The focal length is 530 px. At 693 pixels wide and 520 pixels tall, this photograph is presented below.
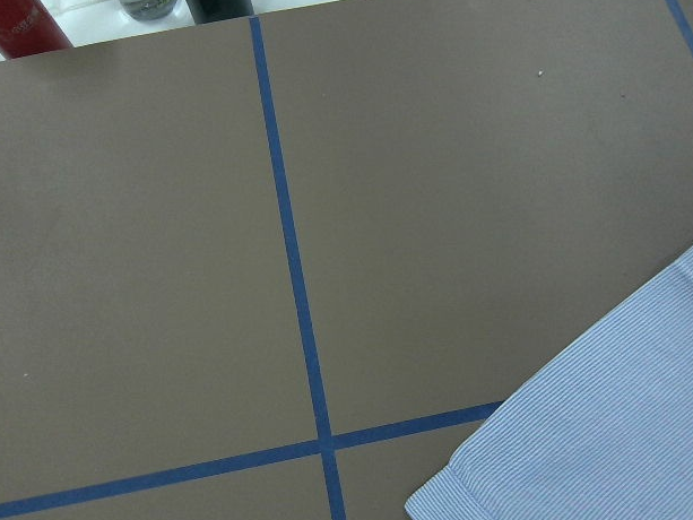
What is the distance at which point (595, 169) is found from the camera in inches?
17.58

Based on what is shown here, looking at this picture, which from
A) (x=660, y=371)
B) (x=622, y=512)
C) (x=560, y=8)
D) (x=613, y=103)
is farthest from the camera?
(x=560, y=8)

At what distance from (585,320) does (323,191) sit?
233mm

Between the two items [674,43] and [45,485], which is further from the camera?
[674,43]

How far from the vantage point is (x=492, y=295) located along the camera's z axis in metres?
0.414

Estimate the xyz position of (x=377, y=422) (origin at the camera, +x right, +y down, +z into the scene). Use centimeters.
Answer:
(2.2, 11.9, 38.6)

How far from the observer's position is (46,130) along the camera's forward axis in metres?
0.472

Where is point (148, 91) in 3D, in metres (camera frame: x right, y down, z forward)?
(-0.181, -0.155, 0.483)

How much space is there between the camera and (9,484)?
1.244 feet

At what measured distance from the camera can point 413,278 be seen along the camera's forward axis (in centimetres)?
42.0

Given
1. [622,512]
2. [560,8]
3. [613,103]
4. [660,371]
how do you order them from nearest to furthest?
[622,512] < [660,371] < [613,103] < [560,8]

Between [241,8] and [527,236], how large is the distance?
405mm

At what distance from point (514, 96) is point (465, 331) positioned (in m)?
0.221

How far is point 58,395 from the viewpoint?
39.8cm

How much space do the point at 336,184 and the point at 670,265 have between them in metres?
0.276

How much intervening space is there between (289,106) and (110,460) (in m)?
0.322

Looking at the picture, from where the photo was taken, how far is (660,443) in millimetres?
375

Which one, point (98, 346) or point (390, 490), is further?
point (98, 346)

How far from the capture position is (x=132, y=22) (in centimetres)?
62.9

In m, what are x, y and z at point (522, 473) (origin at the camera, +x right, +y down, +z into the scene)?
(0.125, 0.151, 0.371)

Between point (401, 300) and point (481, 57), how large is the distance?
0.802ft

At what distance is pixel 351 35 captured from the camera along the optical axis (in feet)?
1.628

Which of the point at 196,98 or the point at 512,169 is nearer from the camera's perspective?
the point at 512,169
